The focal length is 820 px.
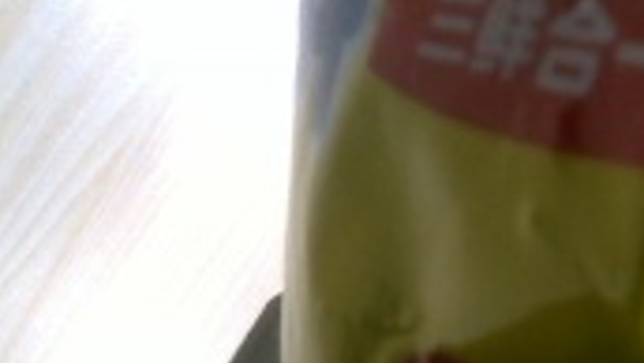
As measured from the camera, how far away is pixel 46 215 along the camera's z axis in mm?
249

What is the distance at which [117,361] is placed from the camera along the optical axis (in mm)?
291

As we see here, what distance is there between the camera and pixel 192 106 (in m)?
0.262

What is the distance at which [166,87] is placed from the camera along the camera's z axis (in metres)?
0.255

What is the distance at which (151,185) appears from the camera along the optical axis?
26.6cm

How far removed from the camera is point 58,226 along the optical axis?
25.3cm

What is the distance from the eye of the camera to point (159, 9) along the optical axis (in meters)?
0.244

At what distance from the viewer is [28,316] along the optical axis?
260 millimetres
